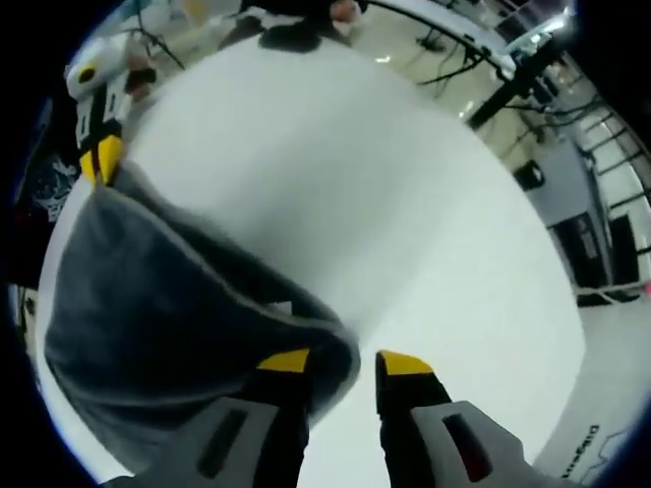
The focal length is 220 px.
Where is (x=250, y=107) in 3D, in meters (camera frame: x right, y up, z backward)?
(-0.090, 0.153, -0.176)

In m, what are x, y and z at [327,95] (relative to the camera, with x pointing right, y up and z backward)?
(-0.012, 0.180, -0.198)

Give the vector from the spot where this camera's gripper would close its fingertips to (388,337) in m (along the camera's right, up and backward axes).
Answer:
(0.029, -0.012, -0.034)

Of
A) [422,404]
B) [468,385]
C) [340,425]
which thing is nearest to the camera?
[422,404]

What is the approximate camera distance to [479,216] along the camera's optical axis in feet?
0.687

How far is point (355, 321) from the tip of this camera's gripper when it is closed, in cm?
3.1

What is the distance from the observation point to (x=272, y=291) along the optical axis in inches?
5.54

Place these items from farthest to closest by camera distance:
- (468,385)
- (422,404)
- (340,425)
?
(468,385)
(340,425)
(422,404)

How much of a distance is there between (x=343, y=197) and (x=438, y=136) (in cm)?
16.4

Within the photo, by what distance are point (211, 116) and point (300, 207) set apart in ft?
0.490

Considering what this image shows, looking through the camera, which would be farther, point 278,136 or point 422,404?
point 278,136

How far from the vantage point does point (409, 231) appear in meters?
0.183

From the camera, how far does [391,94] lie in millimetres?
221

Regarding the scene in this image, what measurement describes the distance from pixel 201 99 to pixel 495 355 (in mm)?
455

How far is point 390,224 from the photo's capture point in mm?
180

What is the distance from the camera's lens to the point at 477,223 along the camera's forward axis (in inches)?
8.12

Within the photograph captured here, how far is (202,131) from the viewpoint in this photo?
160mm

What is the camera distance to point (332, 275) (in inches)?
6.36

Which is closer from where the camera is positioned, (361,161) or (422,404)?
(422,404)

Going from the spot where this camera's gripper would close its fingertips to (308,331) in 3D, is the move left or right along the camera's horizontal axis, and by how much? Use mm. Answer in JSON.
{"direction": "left", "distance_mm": 29}

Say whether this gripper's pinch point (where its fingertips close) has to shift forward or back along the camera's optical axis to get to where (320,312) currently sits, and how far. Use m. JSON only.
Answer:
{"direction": "forward", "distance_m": 0.023}

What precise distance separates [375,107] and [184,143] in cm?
21.2

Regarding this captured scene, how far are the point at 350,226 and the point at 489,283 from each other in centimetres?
16.9

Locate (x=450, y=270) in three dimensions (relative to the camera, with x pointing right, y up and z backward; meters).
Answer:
(0.107, -0.017, -0.185)

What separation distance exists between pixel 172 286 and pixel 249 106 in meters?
0.188

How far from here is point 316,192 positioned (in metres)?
0.172
